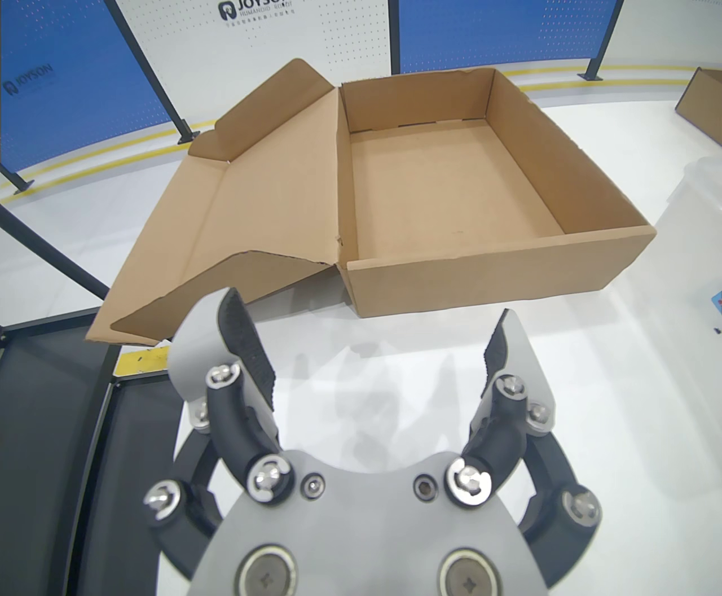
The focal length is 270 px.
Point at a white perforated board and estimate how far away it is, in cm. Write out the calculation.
Pixel: (206, 58)
Edge pixels: (148, 60), (389, 60)
Span in the image = 389 − 148 = 241 px
True span ≈ 129.1 cm
Depth = focal length × true span / span in the image = 270 × 129.1 / 241 = 144.6 cm
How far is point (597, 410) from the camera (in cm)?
17.3
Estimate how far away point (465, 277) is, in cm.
19.4
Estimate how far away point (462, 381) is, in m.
0.196
